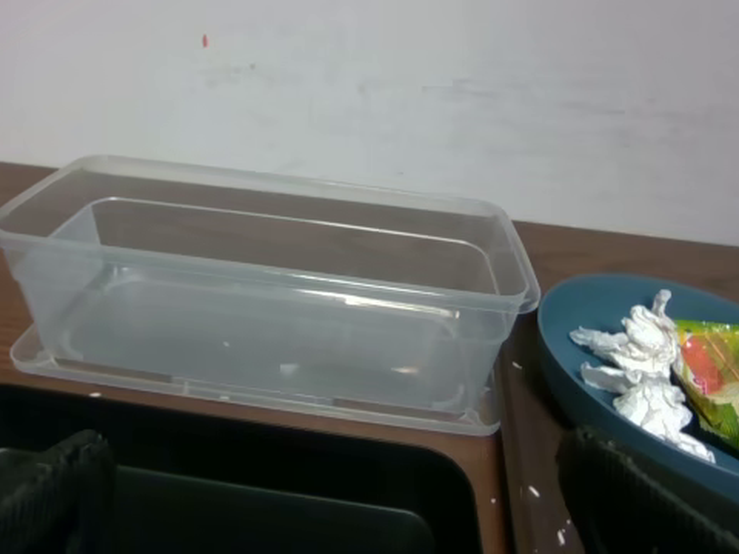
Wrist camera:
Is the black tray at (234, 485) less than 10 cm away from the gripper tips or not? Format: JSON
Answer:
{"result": false}
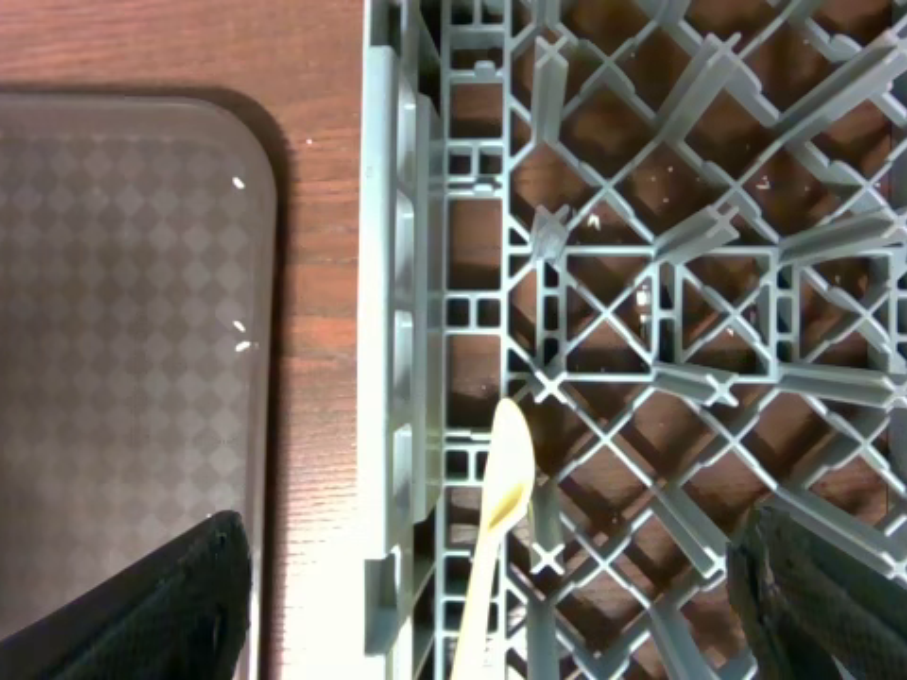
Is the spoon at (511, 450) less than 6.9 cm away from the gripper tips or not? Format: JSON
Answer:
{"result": false}
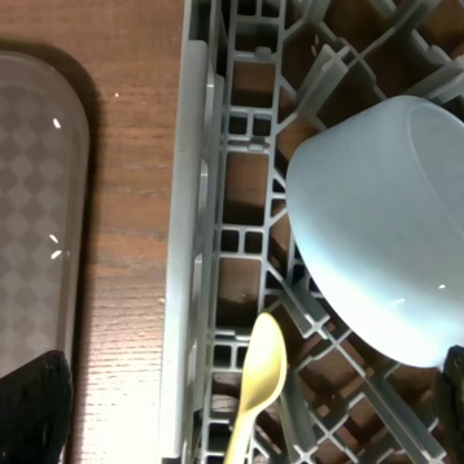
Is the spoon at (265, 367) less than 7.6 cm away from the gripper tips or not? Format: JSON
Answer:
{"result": false}
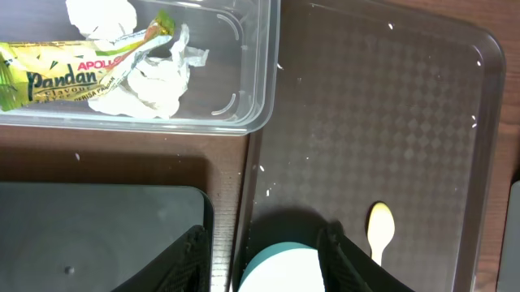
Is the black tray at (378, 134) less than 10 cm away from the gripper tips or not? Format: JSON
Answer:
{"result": false}
